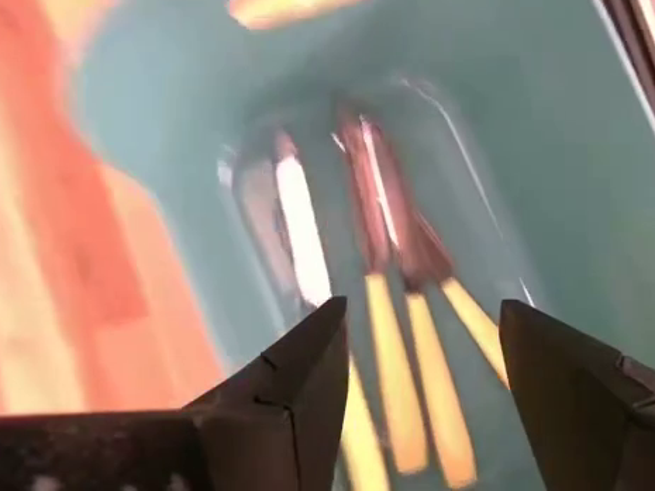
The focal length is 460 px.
(1) teleop check: sideways distance from claw to the handle at (438,391)?
Solution: right by 15 mm
(2) tcp to the handle at (438,391) along the approach axis, how far
Solution: 115 mm
(3) wrist camera vertical offset from the gripper axis to the handle at (438,391)
Solution: down by 117 mm
